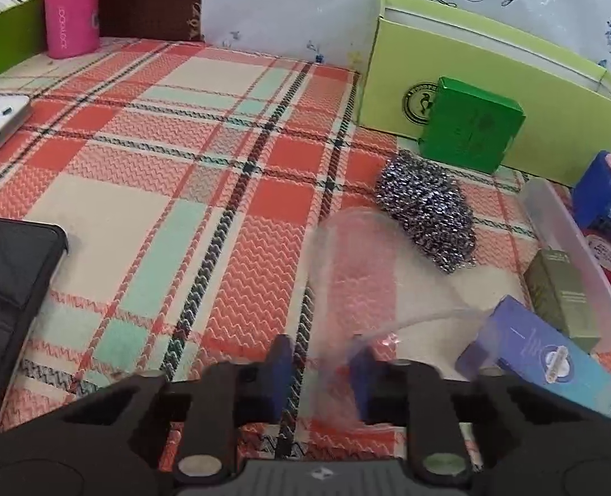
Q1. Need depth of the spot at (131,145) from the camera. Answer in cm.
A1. Close to 25.1 cm.

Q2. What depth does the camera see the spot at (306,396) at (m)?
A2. Roughly 0.156 m.

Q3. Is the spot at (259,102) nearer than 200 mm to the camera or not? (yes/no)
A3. no

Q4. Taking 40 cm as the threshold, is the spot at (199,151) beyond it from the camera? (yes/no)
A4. no

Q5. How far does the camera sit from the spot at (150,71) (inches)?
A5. The camera is 13.2 in from the spot at (150,71).

